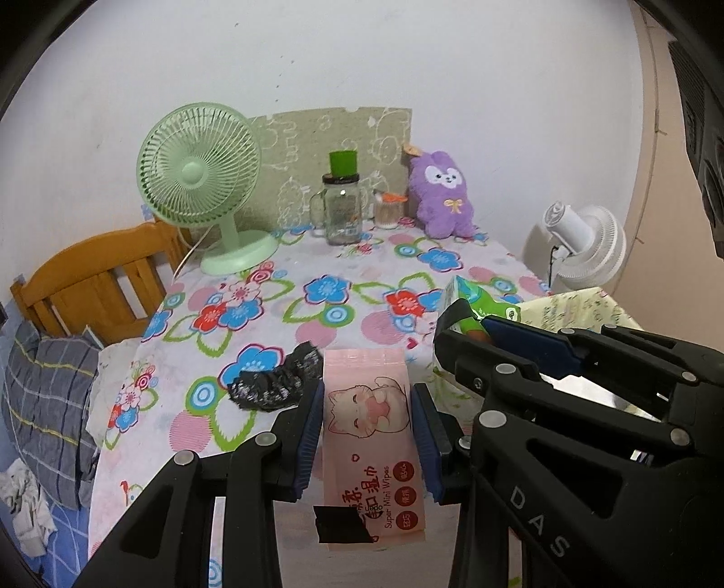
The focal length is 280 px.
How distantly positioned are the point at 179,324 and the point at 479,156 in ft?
2.54

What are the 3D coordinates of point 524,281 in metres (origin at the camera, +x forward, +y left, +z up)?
(0.447, -0.290, 0.064)

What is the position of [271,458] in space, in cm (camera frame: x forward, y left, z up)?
(7.2, 2.8, -4.2)

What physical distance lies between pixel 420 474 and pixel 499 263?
1.607ft

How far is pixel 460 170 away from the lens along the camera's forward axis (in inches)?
24.61

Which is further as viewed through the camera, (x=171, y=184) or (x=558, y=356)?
(x=171, y=184)

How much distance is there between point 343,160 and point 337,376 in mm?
454

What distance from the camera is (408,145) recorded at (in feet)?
1.84

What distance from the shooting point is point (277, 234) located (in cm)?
60.9

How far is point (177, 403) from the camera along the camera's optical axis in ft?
0.87

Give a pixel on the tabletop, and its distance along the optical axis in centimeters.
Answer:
[254, 281], 46.0 centimeters

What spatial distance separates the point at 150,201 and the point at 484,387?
515 millimetres

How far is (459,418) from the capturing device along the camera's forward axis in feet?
0.83

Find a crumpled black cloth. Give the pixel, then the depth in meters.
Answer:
(272, 382), 0.263 meters

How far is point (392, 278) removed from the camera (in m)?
0.45

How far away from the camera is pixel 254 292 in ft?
1.41

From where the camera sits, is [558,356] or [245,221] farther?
[245,221]

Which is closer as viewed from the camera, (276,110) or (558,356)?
(558,356)

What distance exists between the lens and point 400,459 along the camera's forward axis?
10.2 cm
